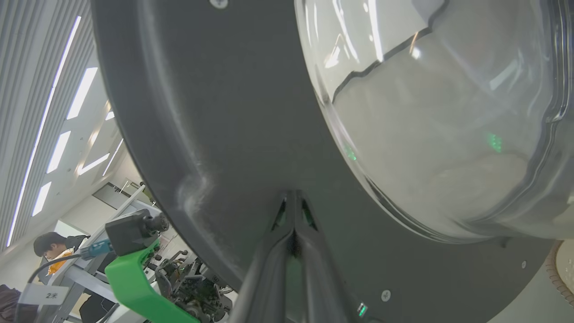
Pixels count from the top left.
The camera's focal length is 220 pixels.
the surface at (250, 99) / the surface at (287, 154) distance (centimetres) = 3.4
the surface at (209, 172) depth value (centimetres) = 10.7
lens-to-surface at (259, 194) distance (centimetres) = 11.7
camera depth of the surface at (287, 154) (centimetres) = 11.9
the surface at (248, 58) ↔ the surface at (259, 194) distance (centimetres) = 6.8
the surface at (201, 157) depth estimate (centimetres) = 10.5
